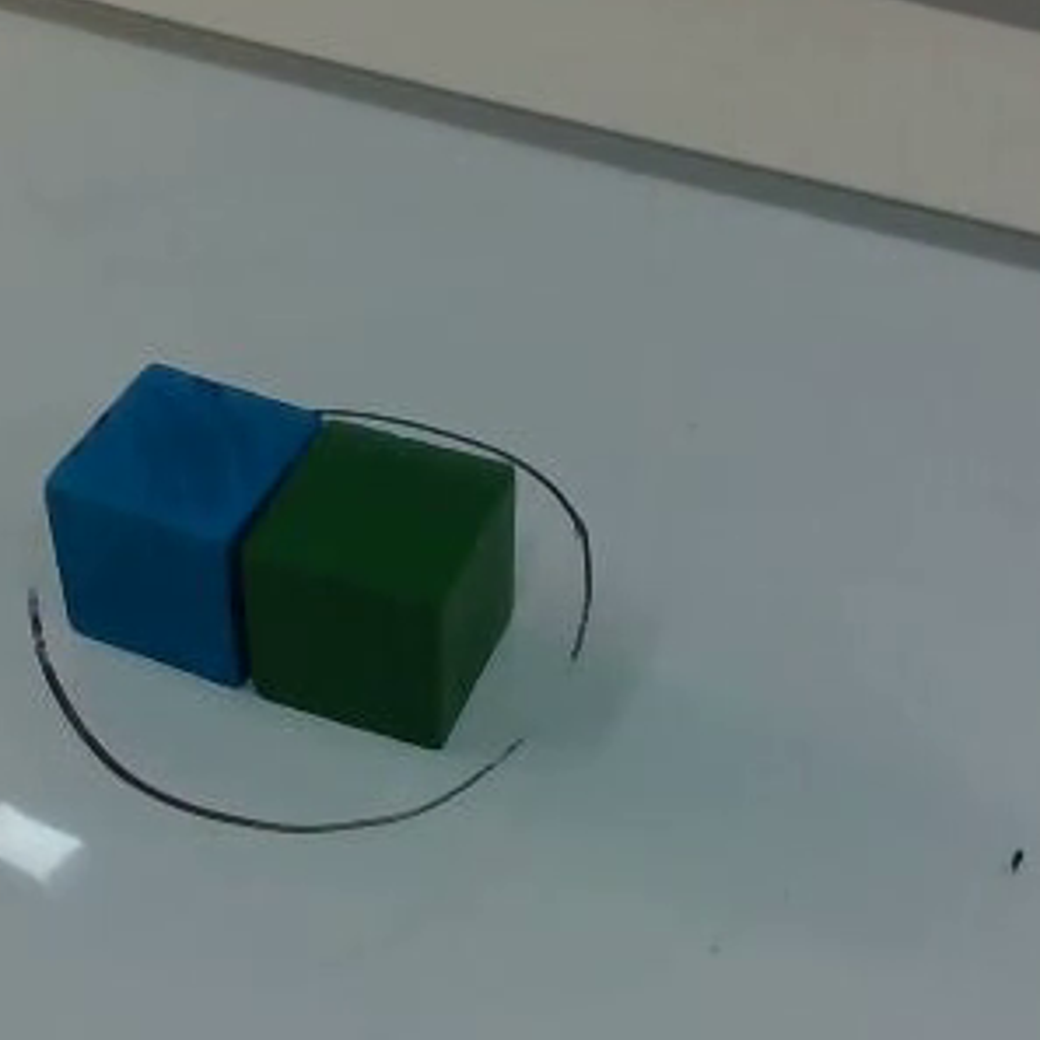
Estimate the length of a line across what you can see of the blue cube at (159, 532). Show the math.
Real size ~ 6.7 cm
Edges: (125, 649), (205, 381)
Apparent size = sqrt((205 - 125)**2 + (649 - 381)**2) = 280 px
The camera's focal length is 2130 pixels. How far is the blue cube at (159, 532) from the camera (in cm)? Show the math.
Distance = focal length * real size / apparent size = 2130 * 6.7 / 280 = 51.0 cm
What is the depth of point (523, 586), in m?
0.533
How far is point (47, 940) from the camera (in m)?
0.470
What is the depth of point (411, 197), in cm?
64.3
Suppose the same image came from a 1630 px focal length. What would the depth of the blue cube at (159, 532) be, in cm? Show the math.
Distance = focal length * real size / apparent size = 1630 * 6.7 / 280 = 39.0 cm
